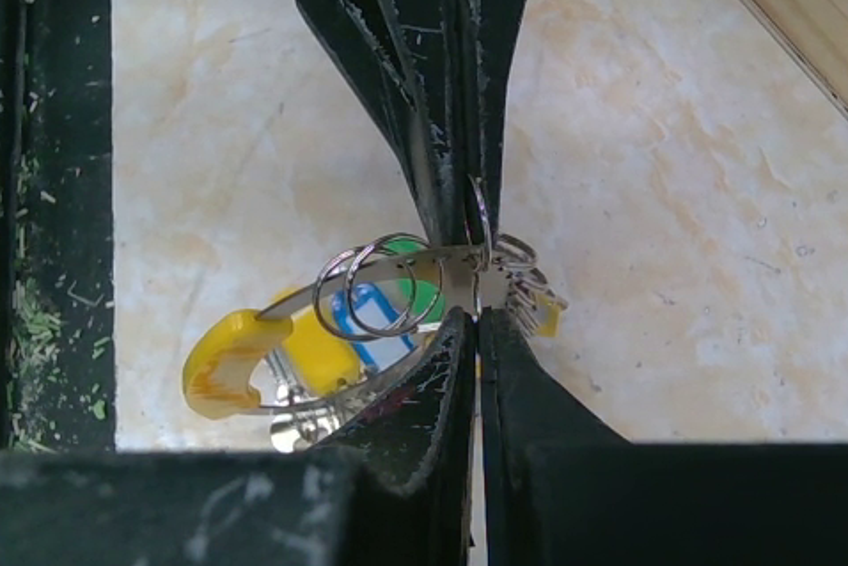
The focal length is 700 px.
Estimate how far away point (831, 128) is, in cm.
37.2
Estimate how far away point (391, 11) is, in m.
0.127
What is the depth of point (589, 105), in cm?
34.6
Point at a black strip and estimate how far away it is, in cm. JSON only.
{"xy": [66, 352], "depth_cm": 27.4}
